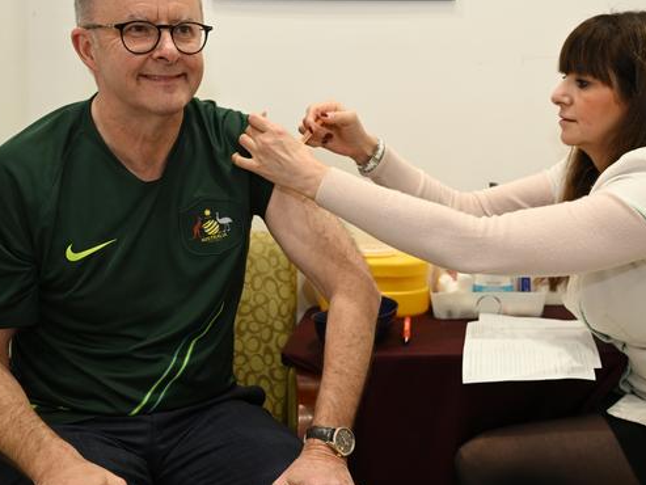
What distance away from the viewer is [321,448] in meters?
1.35

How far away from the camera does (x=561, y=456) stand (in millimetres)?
1469

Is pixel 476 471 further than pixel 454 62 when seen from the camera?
No

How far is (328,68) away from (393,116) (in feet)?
0.76

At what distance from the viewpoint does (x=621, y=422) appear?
1485mm

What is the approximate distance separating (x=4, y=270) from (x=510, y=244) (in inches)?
35.4

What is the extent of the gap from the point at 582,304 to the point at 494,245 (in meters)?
0.33

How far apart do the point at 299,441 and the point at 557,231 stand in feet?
2.01

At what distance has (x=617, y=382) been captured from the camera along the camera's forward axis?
167cm

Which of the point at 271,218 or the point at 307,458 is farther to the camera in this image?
the point at 271,218

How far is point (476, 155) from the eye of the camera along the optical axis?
2.23 metres

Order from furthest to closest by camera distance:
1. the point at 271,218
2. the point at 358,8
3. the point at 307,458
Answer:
the point at 358,8, the point at 271,218, the point at 307,458

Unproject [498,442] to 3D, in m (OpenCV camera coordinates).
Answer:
(0.35, 0.39, 1.53)

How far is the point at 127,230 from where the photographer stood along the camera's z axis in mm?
1421

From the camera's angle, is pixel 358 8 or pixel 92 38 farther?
pixel 358 8

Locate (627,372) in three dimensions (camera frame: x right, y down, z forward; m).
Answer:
(0.64, 0.28, 1.63)

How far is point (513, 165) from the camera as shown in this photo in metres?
2.24

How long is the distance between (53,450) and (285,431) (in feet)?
1.40

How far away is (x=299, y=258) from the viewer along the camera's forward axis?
1.59 m

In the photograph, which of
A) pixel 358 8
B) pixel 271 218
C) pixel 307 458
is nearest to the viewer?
pixel 307 458

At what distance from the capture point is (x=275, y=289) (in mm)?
1970

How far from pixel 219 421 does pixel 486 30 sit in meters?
1.35

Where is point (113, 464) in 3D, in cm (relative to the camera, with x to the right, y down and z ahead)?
(-36, 38, 132)
